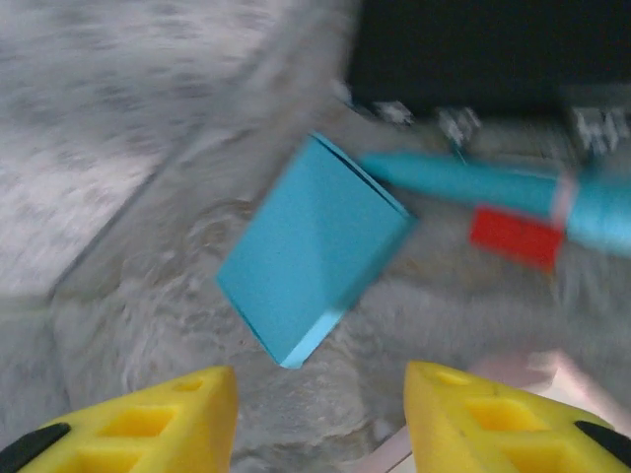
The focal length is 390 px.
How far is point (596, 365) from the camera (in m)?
0.273
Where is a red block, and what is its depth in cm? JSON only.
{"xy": [526, 240], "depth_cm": 27.6}
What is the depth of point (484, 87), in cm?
26.8
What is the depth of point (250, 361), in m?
0.440
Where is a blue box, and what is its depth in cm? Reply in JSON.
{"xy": [322, 236], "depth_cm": 36.7}
